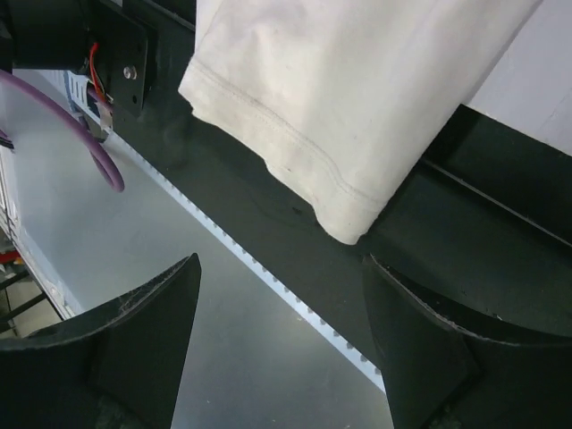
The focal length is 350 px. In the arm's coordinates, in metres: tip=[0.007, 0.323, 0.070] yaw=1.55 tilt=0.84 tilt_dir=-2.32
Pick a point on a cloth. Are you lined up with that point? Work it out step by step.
Cloth: pixel (338, 89)
Spot straight below the gripper: (332, 234)
Offset right in the image ≈ -0.004 m
Offset up in the image ≈ 0.070 m
Image right, in the arm's axes = (cos(yaw), sin(yaw)) = (cos(1.55), sin(1.55)) = (0.021, 1.000)
Image up, in the arm's axes = (-sin(yaw), cos(yaw)) = (-1.000, 0.021)
Move = offset right · image right + offset up · image up = -0.004 · (0.021, 1.000) + 0.070 · (-1.000, 0.021) = (-0.070, -0.003) m
Target = tip + move = (0.007, 0.323) + (-0.070, -0.003) = (-0.063, 0.320) m
Distance to move = √((-0.070)² + (-0.003)²) = 0.070 m
Lined up (within 0.02 m)? 0.070 ≥ 0.02, so no
